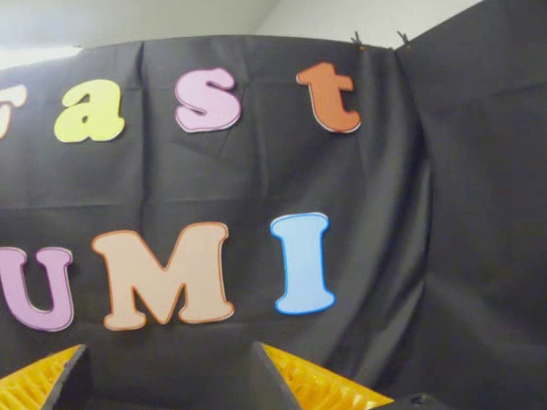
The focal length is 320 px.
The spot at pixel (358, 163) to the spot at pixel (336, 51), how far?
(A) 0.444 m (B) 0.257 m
(A)
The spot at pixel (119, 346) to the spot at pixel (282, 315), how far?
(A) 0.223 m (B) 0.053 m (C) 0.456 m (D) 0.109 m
(C)
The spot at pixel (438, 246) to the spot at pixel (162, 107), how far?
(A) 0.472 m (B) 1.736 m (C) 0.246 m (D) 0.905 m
(D)
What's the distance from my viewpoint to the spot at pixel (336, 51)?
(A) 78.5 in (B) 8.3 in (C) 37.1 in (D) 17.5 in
(C)
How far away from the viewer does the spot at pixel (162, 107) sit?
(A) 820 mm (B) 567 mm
(A)
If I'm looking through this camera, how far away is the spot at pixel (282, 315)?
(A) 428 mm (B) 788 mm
(B)
